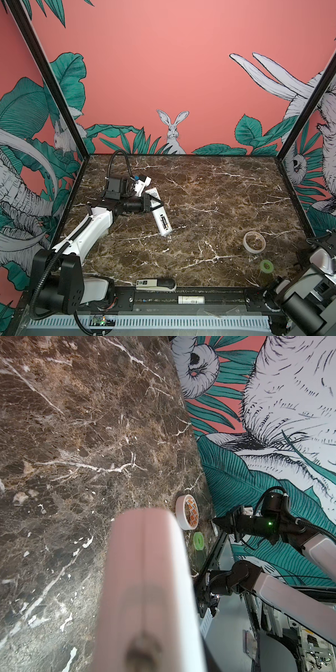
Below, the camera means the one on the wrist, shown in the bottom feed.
Question: distance camera the spot at pixel [316, 605]
(in millimetres) No need to be exact.
Answer: About 417 millimeters from the camera.

Question: For this image, determine the depth of the spot at pixel [5, 561]. (in millimetres) No need to be exact.
Answer: Roughly 187 millimeters.

Question: depth from camera for the spot at pixel [122, 396]
(in millimetres) No need to be exact.
Answer: It's 384 millimeters away.

Question: What's the depth to the spot at pixel [29, 456]? (in millimetres) No need to be exact.
Answer: It's about 220 millimeters away.

Question: If you measured from the camera, would the spot at pixel [148, 474] or the spot at pixel [249, 637] be closer?
Answer: The spot at pixel [148, 474], by the look of it.

Question: Looking at this photo, what's the depth of the spot at pixel [140, 630]? (in millimetres) No need to be exact.
Answer: The camera is 50 millimeters from the spot at pixel [140, 630].

